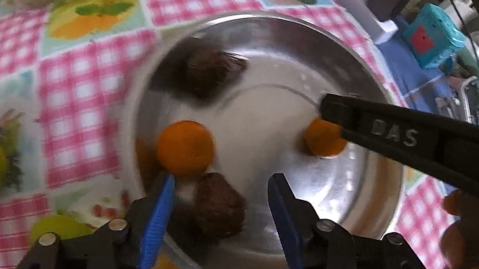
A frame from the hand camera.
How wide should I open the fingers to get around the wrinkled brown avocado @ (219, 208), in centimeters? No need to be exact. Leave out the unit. 3
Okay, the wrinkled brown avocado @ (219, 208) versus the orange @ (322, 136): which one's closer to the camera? wrinkled brown avocado
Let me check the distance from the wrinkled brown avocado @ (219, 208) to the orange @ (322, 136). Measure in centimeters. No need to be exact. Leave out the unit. 10
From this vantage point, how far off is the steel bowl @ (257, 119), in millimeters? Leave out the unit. 207
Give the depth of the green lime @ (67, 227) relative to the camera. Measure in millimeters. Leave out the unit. 120
